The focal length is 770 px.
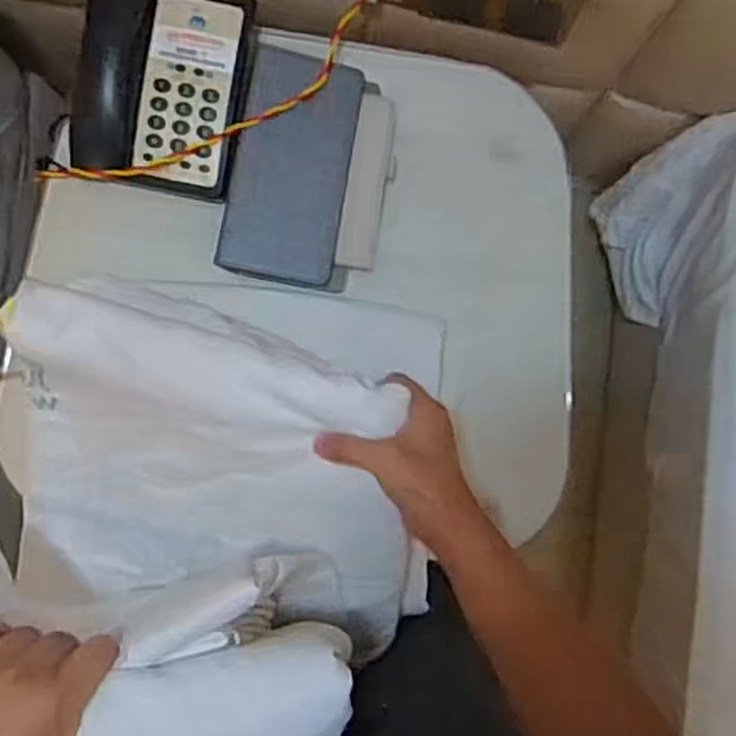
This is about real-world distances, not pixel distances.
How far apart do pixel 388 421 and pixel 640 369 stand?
85.3cm

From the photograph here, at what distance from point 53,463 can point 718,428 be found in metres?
0.750

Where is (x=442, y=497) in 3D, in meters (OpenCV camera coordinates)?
(0.054, 0.091, 0.536)

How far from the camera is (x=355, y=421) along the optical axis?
55.1cm

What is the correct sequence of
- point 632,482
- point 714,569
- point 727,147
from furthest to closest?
point 632,482, point 727,147, point 714,569

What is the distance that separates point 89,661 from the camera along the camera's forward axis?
44.6 cm

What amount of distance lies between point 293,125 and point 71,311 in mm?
341

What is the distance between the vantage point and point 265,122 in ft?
2.662

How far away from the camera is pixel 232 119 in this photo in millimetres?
811

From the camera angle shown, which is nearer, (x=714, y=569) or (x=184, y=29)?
(x=184, y=29)

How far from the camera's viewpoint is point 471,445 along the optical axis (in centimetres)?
86.1

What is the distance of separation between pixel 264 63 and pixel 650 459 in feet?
2.484

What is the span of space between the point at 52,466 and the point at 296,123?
1.345 ft

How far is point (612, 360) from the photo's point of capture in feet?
4.403

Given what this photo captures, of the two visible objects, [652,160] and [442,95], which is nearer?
[442,95]

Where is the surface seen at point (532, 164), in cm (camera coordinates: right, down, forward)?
(18.8, -23.0, 85.9)

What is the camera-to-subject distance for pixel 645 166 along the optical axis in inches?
44.77

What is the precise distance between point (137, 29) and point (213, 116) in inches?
4.26

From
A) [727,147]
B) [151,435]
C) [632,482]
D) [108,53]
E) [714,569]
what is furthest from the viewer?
[632,482]

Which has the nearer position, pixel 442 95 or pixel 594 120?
pixel 442 95

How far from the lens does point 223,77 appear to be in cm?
80.5

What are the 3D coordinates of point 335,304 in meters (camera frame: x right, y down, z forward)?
(-0.029, -0.064, 0.781)

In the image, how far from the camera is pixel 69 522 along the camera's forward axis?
70.9cm
